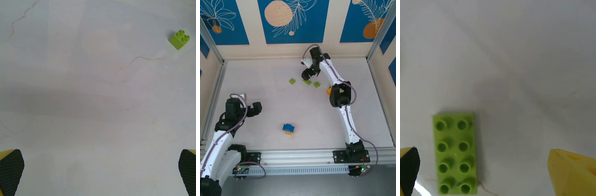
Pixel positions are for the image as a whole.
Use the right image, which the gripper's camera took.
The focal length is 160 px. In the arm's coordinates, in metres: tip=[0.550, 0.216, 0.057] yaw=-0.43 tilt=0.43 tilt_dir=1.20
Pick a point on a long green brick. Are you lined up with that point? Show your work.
Long green brick: pixel (455, 153)
Spot straight below the gripper: (483, 138)
Offset right in the picture: about -0.021 m
Offset up in the picture: about -0.009 m
Picture right, in the arm's axes = (cos(yaw), sin(yaw)) = (cos(-0.43), sin(-0.43)) = (0.909, -0.417)
Picture up, in the arm's axes = (-sin(yaw), cos(yaw)) = (0.417, 0.909)
Move = offset right * picture right + offset up * picture up = -0.021 * (0.909, -0.417) + (-0.009) * (0.417, 0.909) = (-0.023, 0.001) m
New position = tip + move = (0.550, 0.216) + (-0.023, 0.001) = (0.527, 0.217) m
Distance to move = sqrt((-0.023)^2 + 0.001^2) = 0.023 m
Lined up (within 0.02 m)? 0.023 >= 0.02, so no
